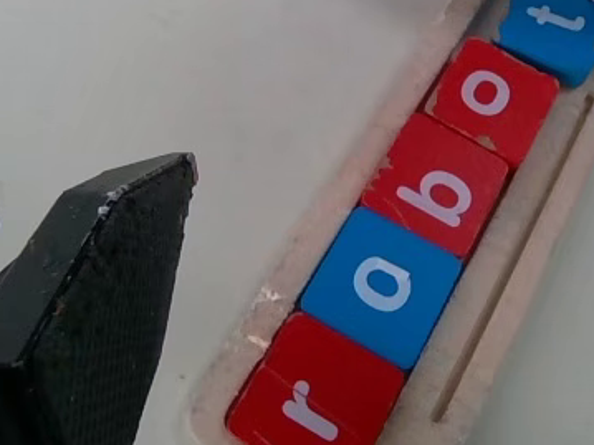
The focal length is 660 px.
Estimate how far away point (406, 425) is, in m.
0.148
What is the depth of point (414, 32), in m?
0.196
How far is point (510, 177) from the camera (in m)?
0.179
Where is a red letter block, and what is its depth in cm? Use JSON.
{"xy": [490, 95], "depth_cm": 18.4}
